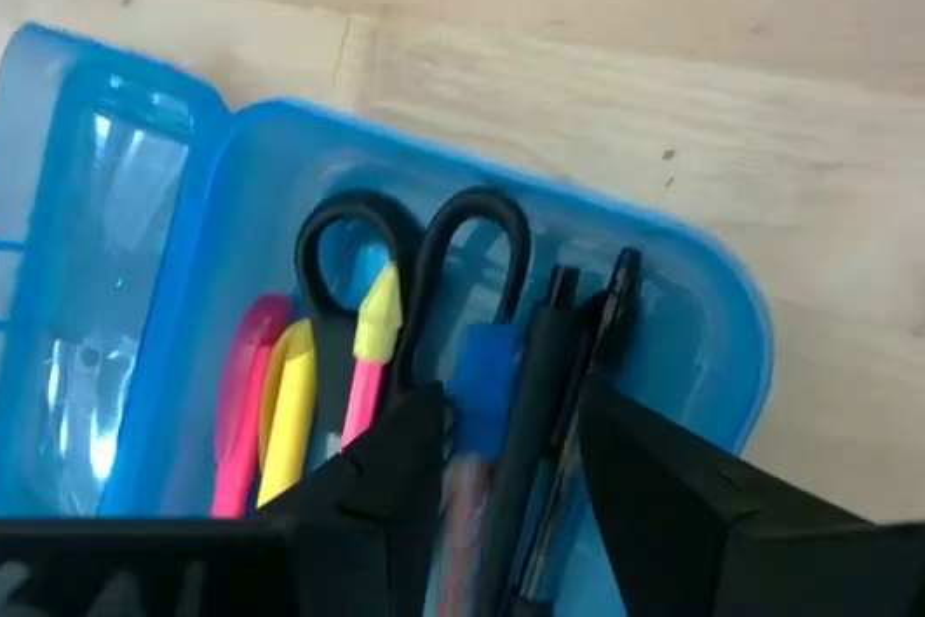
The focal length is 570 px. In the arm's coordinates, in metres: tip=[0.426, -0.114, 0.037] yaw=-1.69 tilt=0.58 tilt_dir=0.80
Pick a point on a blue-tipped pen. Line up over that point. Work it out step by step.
Blue-tipped pen: at (485, 382)
Where the gripper would land: (536, 390)
Offset right in the image ≈ -0.012 m
Offset up in the image ≈ 0.001 m
Image right, in the arm's axes = (cos(yaw), sin(yaw)) = (cos(-1.69), sin(-1.69)) = (-0.119, -0.993)
Image up, in the arm's axes = (-sin(yaw), cos(yaw)) = (0.993, -0.119)
Move = offset right × image right + offset up × image up = -0.012 × (-0.119, -0.993) + 0.001 × (0.993, -0.119) = (0.002, 0.012) m
New position = tip + move = (0.426, -0.114) + (0.002, 0.012) = (0.428, -0.102) m
Distance to move = √(0.002² + 0.012²) = 0.012 m
Lined up before the move (within 0.02 m)? 0.012 < 0.02, so yes
